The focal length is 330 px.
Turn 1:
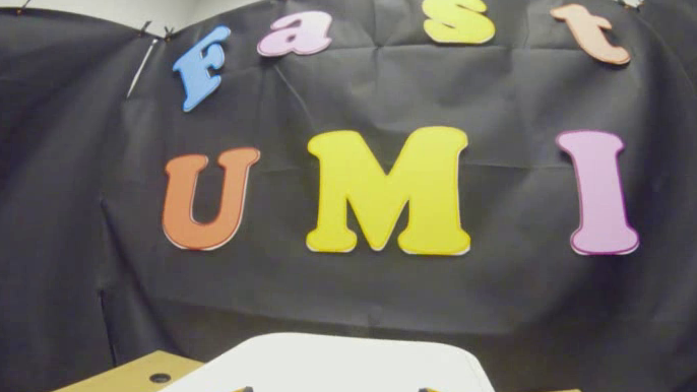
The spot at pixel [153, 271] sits 78 cm from the camera.
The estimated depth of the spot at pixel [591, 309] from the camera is 48 cm.
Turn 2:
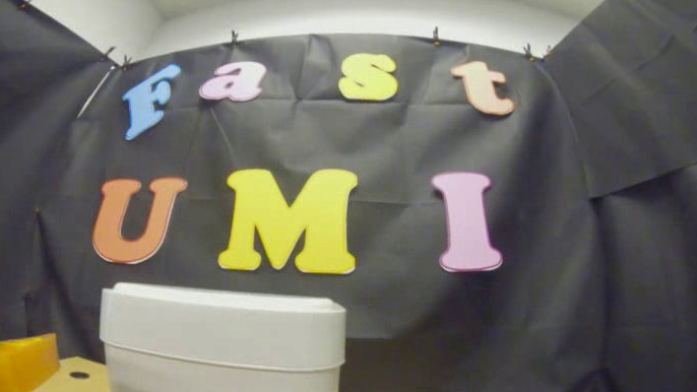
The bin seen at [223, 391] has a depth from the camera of 17 cm.
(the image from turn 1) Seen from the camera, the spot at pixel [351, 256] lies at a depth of 66 cm.
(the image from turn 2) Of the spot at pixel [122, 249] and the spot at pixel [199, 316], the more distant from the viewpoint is the spot at pixel [122, 249].
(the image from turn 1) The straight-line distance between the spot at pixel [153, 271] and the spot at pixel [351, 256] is 59 cm.
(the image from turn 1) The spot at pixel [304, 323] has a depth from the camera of 65 cm.
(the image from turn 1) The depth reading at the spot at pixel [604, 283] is 47 cm.
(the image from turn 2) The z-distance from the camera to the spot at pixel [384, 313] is 69 cm.
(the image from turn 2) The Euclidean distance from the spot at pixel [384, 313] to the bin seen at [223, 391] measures 57 cm.
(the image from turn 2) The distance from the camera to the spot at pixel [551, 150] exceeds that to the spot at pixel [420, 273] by 11 cm.
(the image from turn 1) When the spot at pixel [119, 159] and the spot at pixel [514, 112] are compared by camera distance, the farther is the spot at pixel [119, 159].
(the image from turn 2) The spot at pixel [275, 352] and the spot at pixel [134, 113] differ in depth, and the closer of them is the spot at pixel [275, 352].
